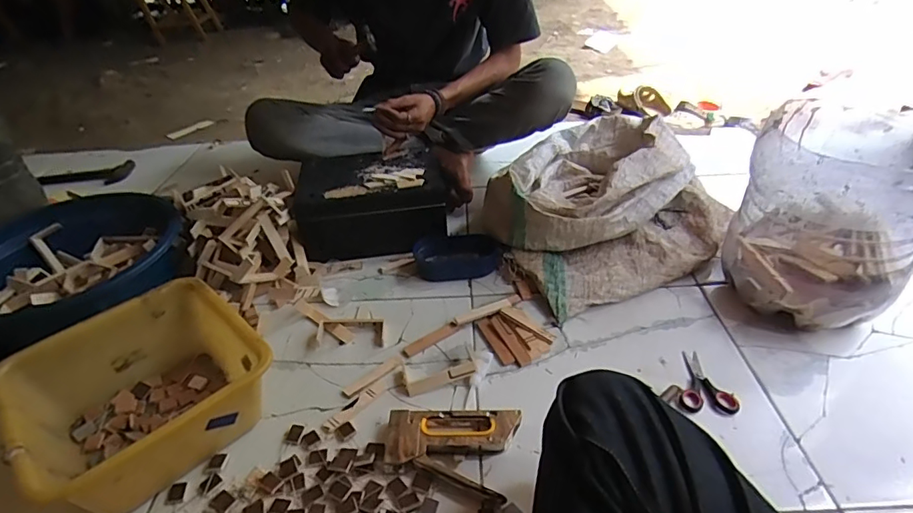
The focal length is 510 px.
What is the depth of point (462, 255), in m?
0.92
